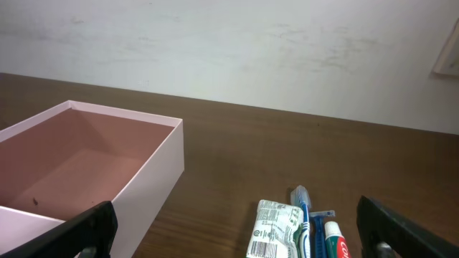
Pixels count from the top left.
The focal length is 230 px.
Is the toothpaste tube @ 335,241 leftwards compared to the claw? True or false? false
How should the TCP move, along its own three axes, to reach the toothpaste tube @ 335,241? right by 11.9 cm, down by 15.0 cm and forward by 11.1 cm
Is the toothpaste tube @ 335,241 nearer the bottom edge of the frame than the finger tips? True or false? true
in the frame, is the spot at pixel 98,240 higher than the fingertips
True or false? false
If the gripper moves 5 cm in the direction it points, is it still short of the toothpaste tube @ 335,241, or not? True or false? true
